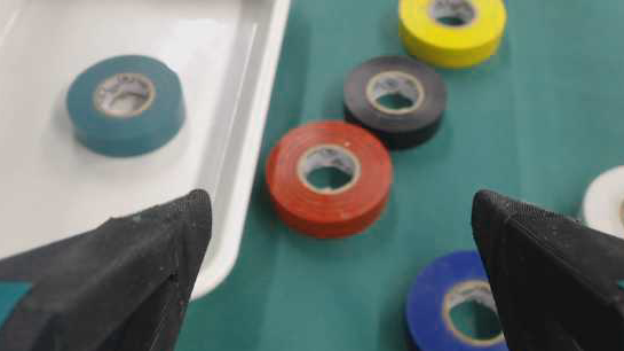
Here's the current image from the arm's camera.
(1) need width of the red roll seen at [326, 212]
[A] 1.5 cm
[B] 7.3 cm
[C] 2.5 cm
[D] 4.3 cm
Solution: B
(2) For a 3.7 cm opening, is the blue tape roll seen at [126, 108] narrow enough?
[A] No
[B] Yes
Solution: A
